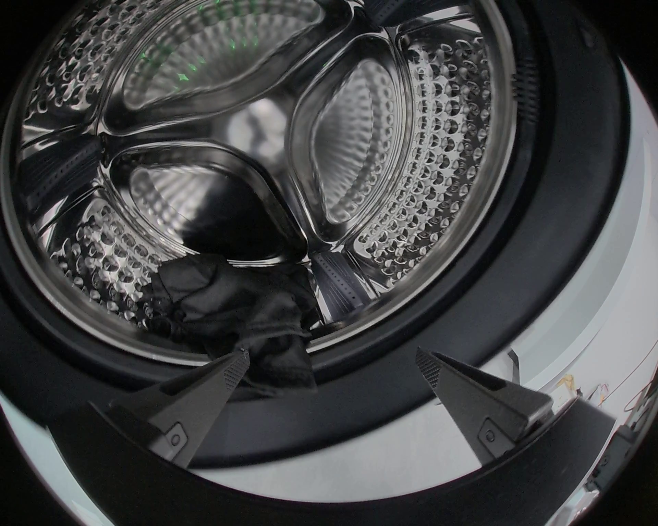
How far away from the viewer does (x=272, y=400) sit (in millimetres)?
109

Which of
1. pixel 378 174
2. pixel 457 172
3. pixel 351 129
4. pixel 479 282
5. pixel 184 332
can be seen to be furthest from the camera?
pixel 378 174

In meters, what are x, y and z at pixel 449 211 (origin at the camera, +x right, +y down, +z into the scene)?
(0.164, -0.070, 0.209)

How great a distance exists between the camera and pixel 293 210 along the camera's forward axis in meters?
0.281

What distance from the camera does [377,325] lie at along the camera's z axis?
14.9cm

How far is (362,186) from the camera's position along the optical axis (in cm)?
32.2

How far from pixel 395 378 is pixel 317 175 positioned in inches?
10.66

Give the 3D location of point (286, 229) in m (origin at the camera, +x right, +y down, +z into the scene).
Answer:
(-0.074, -0.057, 0.304)

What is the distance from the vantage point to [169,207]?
0.205 meters

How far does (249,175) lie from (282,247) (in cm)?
14.4

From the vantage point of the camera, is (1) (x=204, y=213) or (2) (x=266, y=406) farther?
(1) (x=204, y=213)

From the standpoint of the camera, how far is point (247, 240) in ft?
0.980

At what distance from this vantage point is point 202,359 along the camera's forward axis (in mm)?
109

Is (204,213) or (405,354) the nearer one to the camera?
(405,354)

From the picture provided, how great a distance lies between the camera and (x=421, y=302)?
13.7 centimetres

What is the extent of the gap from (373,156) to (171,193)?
1.110 feet

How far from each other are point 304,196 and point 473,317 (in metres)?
0.263

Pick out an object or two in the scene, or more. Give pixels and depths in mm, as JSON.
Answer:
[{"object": "steel drum", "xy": [355, 151], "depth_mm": 273}, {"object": "black garment", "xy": [232, 309], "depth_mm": 169}]
